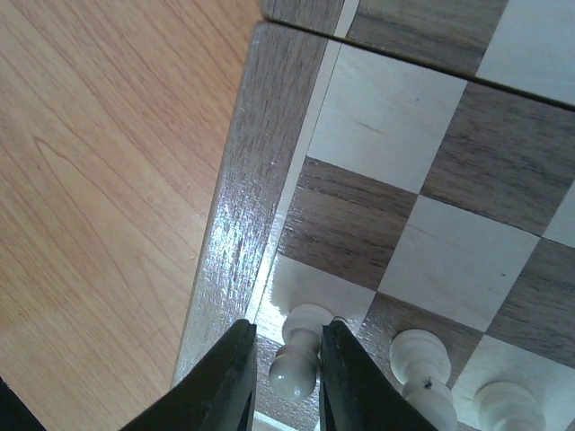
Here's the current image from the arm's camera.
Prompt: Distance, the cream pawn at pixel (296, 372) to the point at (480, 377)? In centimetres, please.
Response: Roughly 5.5 centimetres

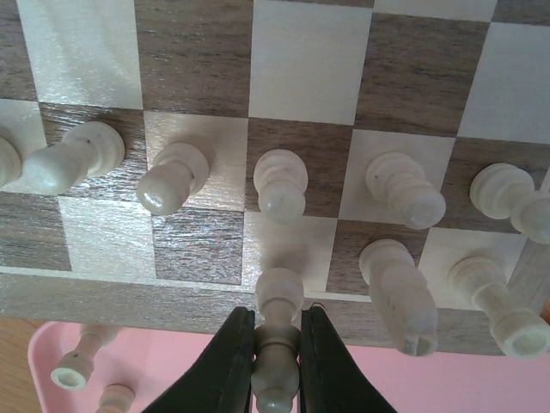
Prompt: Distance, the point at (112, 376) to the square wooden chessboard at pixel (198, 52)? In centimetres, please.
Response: Roughly 16.7 centimetres

